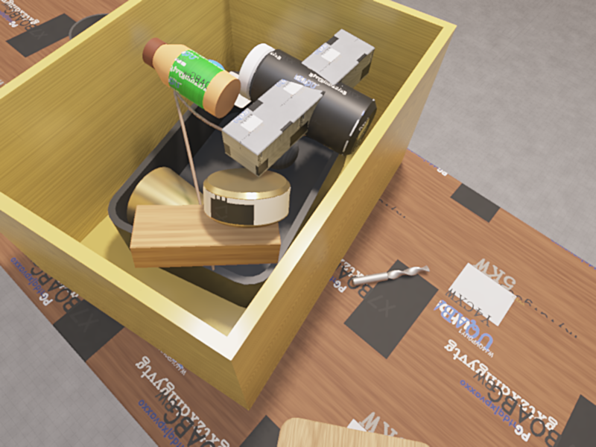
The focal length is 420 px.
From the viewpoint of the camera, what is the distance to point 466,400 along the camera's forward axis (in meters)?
0.461

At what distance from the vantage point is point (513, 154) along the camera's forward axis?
5.504 feet

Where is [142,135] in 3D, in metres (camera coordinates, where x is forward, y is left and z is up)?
(0.540, 0.198, 0.112)

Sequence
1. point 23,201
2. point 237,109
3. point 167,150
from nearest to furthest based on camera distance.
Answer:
point 23,201 < point 167,150 < point 237,109

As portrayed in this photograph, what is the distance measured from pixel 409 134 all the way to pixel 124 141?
35.3 centimetres

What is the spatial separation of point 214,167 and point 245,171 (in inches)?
6.82

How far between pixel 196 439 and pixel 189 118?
0.379 metres

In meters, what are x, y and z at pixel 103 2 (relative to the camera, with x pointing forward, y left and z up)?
(0.795, 0.364, 0.413)

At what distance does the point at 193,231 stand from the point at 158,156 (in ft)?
0.504

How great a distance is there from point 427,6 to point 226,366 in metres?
2.348

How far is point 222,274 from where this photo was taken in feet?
1.442

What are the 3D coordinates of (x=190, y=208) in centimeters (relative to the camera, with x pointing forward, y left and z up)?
(43.7, 11.1, 1.5)

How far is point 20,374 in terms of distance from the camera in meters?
1.171

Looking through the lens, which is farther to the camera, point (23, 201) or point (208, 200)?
point (23, 201)

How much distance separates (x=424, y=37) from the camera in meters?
0.460

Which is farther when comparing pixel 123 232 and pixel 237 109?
pixel 237 109

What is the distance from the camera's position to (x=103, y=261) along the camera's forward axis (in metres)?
0.286

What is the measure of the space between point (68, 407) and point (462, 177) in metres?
1.477

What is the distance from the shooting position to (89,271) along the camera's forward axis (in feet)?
0.979

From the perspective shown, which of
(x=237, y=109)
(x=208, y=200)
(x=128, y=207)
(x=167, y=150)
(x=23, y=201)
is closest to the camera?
(x=208, y=200)

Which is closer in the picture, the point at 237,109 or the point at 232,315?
the point at 232,315

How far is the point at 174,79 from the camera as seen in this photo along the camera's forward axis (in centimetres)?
43.3

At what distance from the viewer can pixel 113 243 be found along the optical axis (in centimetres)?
53.4
